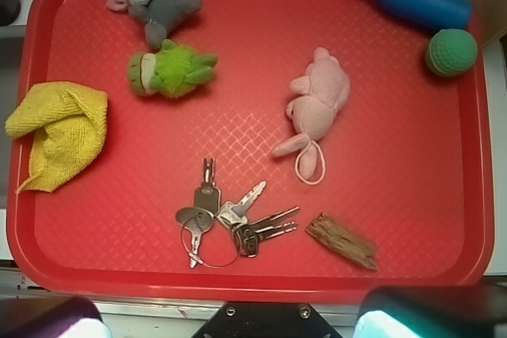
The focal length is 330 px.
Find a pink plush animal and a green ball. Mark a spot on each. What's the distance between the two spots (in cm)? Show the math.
Pink plush animal: at (318, 103), depth ~ 26.0 cm
Green ball: at (451, 51), depth ~ 26.3 cm
Difference across the image ~ 12.8 cm
Depth difference = 26.3 - 26.0 = 0.3 cm
Total distance = sqrt(difference across the image**2 + depth difference**2) = sqrt(12.8**2 + 0.3**2) = 12.8 cm
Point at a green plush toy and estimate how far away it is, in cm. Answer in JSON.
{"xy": [169, 68], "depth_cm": 27.2}
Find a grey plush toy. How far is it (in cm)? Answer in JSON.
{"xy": [159, 5], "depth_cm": 28.2}
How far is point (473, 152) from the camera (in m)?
0.279
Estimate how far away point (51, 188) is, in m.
0.292
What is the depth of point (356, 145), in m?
0.291
